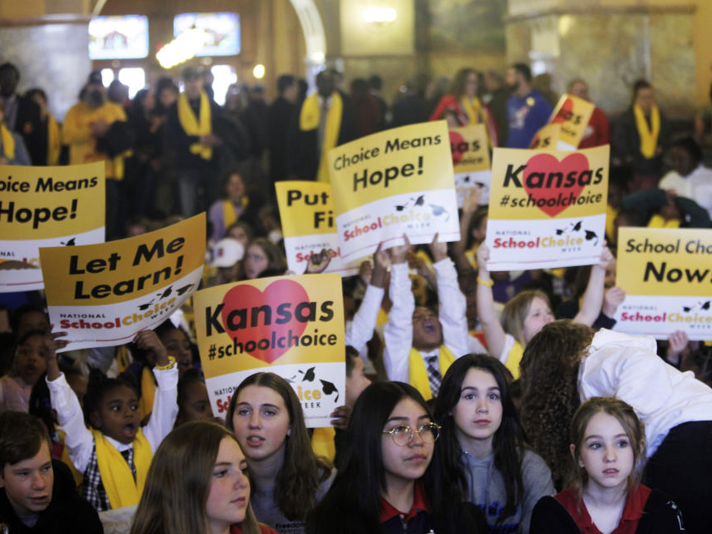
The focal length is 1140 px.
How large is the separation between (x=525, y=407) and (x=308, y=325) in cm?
123

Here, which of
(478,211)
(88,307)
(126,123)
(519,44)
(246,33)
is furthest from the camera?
(246,33)

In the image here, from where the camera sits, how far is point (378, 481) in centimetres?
413

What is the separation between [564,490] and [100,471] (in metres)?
2.27

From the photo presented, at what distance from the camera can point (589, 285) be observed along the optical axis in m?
6.86

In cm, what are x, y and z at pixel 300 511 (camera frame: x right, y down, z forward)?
(-23, 101, 472)

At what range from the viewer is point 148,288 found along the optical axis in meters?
5.80

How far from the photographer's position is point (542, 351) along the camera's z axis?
5164 mm

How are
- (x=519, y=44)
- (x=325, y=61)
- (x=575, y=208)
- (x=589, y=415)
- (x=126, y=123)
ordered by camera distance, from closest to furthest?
(x=589, y=415) → (x=575, y=208) → (x=126, y=123) → (x=519, y=44) → (x=325, y=61)

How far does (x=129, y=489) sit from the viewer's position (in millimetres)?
5389

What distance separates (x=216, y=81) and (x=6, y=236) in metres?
29.3

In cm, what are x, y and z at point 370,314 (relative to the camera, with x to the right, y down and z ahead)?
(8, 27, 648)

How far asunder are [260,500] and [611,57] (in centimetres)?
1366

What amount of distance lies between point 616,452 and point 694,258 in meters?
3.16

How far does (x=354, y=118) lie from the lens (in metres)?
15.4

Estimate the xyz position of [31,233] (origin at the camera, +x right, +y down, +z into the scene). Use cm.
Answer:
(-196, -20, 686)

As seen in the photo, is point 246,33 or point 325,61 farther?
point 246,33

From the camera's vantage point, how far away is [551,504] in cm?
420

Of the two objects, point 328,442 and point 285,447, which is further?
point 328,442

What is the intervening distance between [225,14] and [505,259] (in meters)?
29.4

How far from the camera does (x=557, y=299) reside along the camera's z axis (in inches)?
340

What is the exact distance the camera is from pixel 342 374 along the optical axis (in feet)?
18.9

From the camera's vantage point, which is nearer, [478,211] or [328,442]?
[328,442]
